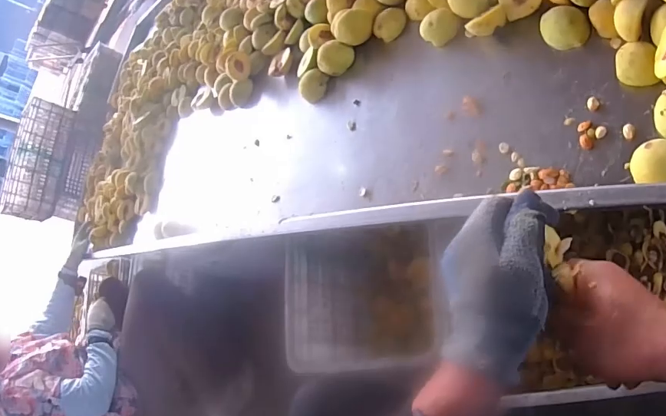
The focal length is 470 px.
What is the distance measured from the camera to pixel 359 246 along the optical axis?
1061mm

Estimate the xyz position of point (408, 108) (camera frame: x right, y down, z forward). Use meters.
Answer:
(0.099, -0.139, 0.643)

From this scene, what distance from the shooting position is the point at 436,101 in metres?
0.610

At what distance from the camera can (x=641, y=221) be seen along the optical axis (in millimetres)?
626

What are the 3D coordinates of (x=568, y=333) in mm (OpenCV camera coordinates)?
(157, 84, 282)

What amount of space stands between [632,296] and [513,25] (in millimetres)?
432

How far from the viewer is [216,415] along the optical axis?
5.154ft

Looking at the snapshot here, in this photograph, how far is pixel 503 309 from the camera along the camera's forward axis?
284 mm

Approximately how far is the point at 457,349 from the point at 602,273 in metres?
0.118

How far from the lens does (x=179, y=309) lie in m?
1.561

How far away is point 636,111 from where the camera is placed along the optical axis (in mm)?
422

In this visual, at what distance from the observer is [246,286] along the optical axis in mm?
1310

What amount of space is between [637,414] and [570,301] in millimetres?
258

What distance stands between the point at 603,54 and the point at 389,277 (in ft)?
2.365

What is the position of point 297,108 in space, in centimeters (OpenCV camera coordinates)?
(-6.9, -17.4, 82.3)

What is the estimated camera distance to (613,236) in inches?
24.49
